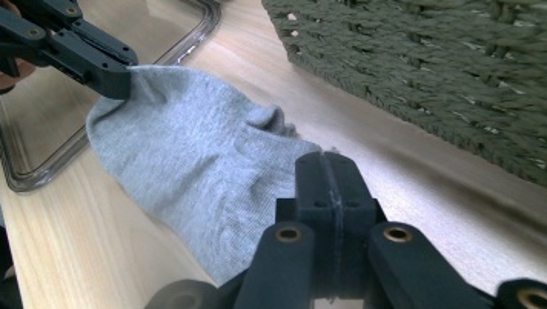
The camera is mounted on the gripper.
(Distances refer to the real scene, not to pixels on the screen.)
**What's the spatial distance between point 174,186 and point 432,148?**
Just about 12 cm.

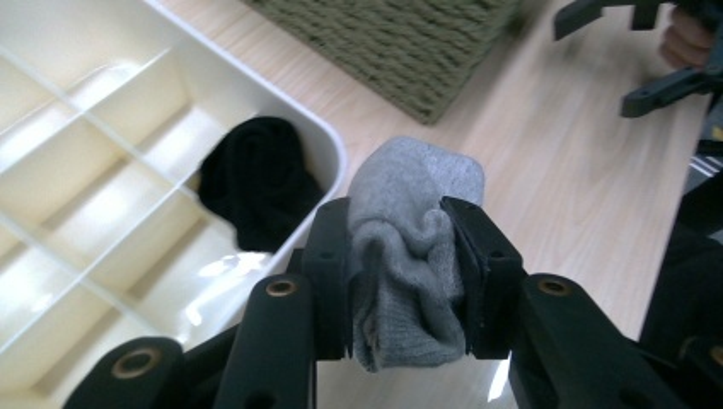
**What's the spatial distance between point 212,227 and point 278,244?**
Just about 8 cm.

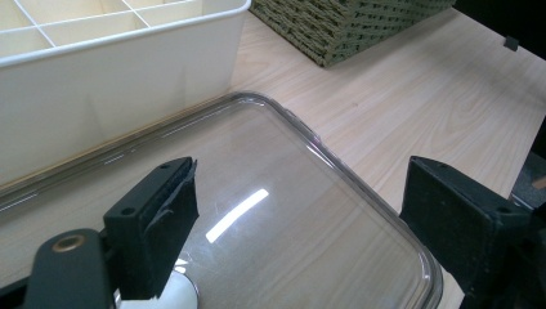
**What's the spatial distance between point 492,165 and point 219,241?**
Just about 26 cm.

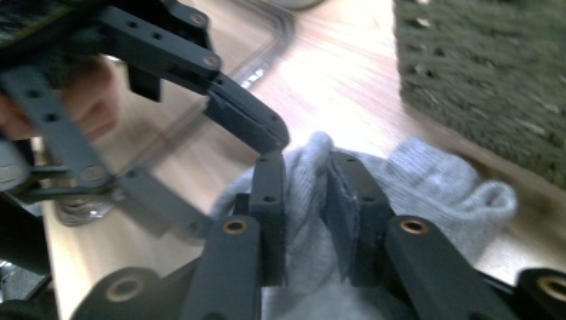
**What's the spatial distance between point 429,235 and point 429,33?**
Just about 8 cm.

